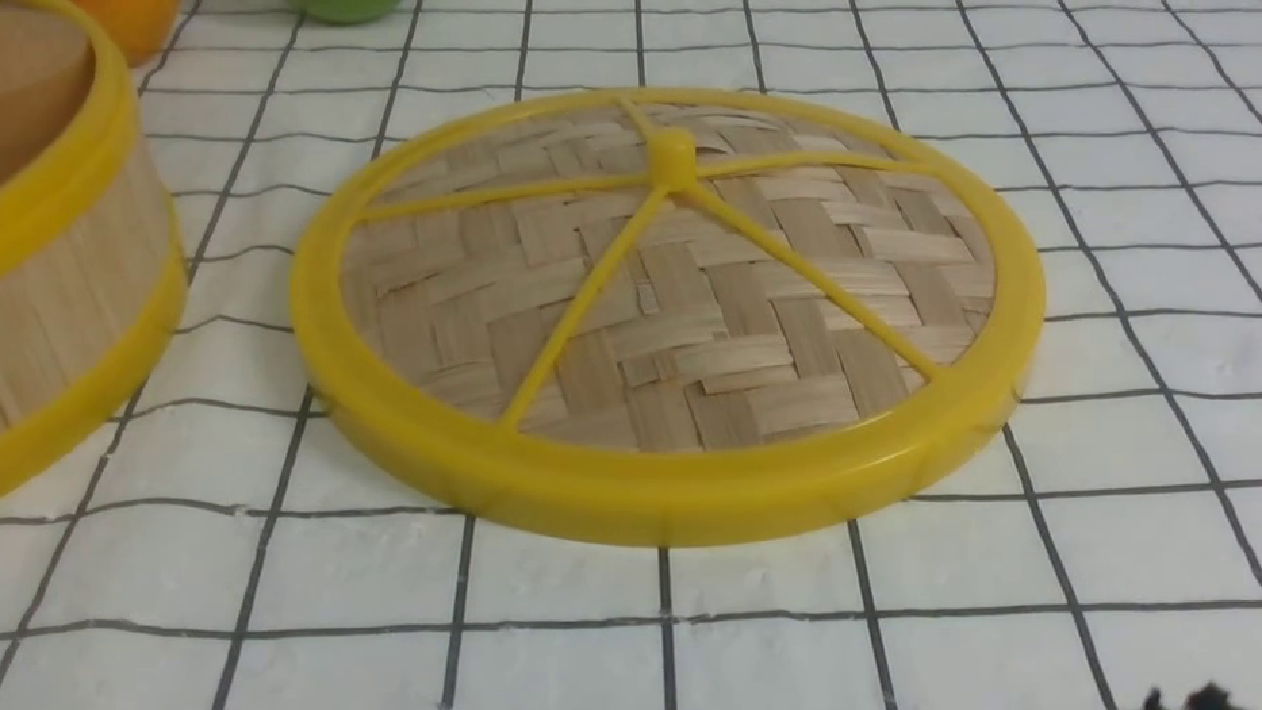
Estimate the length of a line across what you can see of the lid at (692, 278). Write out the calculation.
Physical size: about 18.9 cm
Opposite edges: (343, 263), (994, 292)
Apparent size = sqrt((994 - 343)^2 + (292 - 263)^2) = 652 px
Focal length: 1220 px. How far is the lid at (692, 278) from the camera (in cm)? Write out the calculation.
Depth = focal length * physical size / apparent size = 1220 * 18.9 / 652 = 35.4 cm
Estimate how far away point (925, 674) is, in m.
0.275
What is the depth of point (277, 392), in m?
0.347
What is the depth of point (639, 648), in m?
0.280
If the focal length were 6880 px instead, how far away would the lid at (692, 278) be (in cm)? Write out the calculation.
Depth = focal length * physical size / apparent size = 6880 * 18.9 / 652 = 199.4 cm
